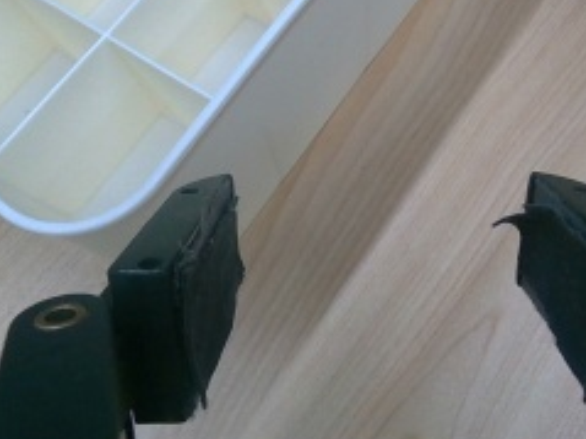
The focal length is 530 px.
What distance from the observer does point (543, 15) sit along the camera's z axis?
212mm

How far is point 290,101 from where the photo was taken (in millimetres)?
165

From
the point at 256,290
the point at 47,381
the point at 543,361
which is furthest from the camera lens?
the point at 256,290

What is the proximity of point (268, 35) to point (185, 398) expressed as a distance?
0.090 m

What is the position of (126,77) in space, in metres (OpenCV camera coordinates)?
(-0.057, -0.050, 0.190)

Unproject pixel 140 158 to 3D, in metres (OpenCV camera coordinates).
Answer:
(-0.059, -0.024, 0.213)

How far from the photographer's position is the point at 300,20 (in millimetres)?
140

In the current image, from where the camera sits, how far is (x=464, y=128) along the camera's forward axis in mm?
200

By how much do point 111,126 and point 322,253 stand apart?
0.089 meters

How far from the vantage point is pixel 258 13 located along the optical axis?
0.722 feet

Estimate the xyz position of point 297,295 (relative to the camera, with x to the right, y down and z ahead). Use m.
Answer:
(0.002, 0.027, 0.188)

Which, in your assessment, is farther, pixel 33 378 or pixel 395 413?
pixel 395 413

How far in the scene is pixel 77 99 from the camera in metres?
0.180

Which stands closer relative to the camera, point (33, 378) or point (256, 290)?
point (33, 378)

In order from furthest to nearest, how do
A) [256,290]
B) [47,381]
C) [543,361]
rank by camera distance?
[256,290]
[543,361]
[47,381]

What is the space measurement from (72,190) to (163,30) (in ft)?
0.218

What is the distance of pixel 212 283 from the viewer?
0.292ft

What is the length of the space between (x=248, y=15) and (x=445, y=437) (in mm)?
180

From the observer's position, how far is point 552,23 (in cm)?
21.0

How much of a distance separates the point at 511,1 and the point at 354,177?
105mm

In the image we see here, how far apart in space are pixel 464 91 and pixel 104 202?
147mm

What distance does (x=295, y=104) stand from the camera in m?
0.169

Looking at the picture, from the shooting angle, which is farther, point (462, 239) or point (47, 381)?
point (462, 239)
